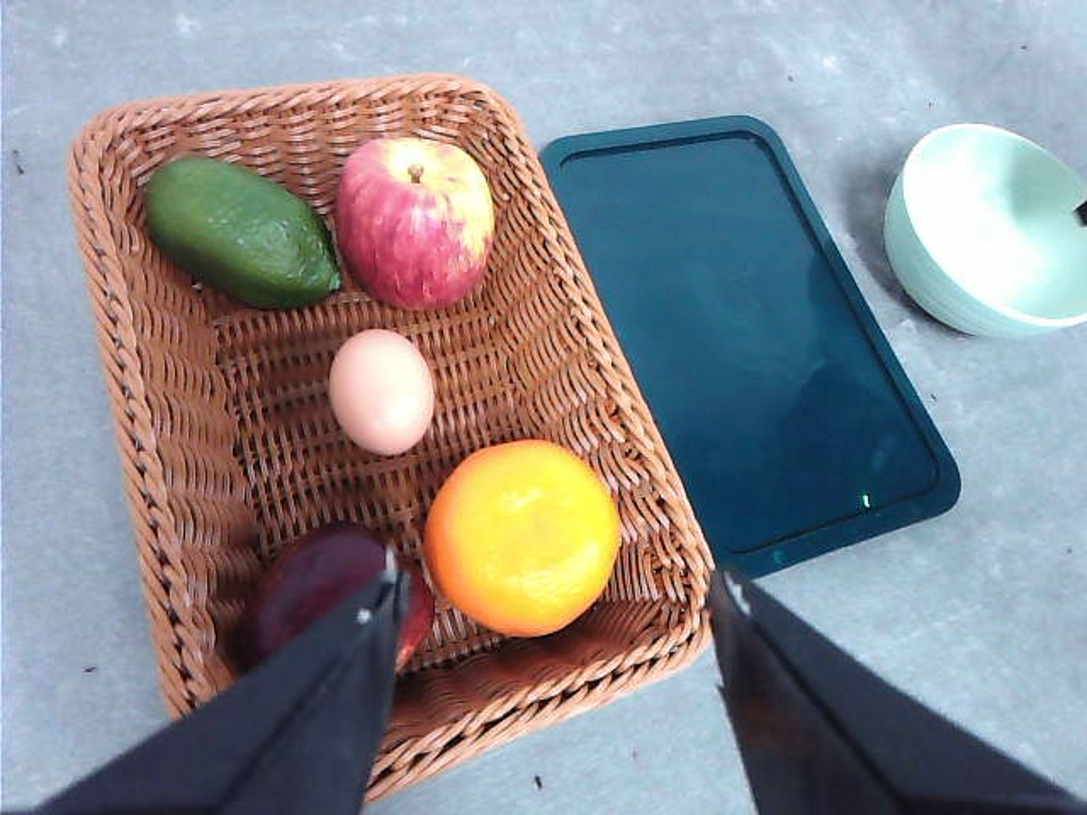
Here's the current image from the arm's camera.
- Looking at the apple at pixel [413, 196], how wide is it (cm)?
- Roughly 6.7 centimetres.
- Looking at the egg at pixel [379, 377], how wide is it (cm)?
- Roughly 4.3 centimetres.
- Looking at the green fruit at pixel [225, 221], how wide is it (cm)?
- Roughly 5.3 centimetres.
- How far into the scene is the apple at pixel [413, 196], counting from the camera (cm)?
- It's 32.4 centimetres away.
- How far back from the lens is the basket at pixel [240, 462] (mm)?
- Maybe 334 millimetres.
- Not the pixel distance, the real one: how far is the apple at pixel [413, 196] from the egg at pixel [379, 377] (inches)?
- Approximately 3.1 inches.
